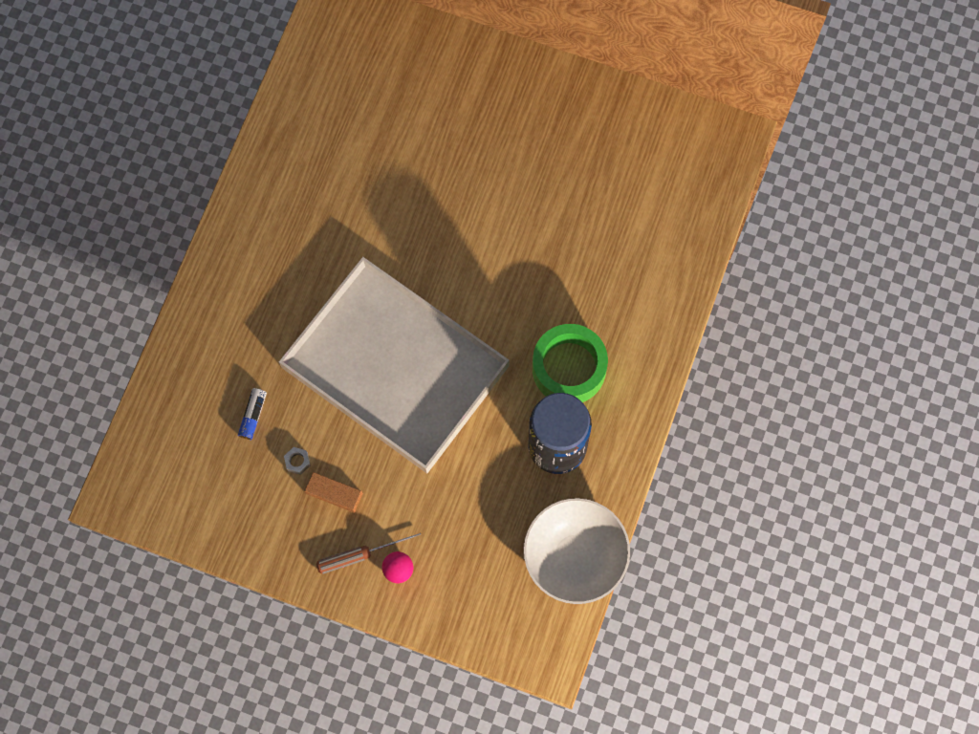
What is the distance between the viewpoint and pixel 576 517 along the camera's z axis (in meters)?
2.235

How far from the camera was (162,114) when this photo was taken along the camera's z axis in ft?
10.112

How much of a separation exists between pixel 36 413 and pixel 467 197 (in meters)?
1.010

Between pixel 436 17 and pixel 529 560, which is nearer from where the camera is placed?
pixel 529 560

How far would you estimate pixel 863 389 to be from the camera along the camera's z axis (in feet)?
9.590

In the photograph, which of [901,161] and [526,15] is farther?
[901,161]

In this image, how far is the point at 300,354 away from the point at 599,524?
48.7 cm

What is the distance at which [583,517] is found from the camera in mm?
2234

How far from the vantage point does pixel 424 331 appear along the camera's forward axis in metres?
2.322

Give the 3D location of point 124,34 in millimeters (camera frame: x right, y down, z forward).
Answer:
(-699, -636, 3127)

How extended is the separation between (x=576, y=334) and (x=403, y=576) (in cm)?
41.1

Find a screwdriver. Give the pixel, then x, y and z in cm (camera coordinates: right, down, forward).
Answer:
(350, 557), at (-18.9, 25.9, 222.1)

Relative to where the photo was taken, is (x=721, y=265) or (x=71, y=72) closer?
(x=721, y=265)

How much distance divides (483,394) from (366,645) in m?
0.730

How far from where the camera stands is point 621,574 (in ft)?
7.163

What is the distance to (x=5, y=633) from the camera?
2825 mm

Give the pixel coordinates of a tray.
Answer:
(395,364)

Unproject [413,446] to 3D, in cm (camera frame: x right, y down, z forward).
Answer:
(-10.6, 11.1, 227.8)

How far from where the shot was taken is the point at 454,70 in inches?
95.80
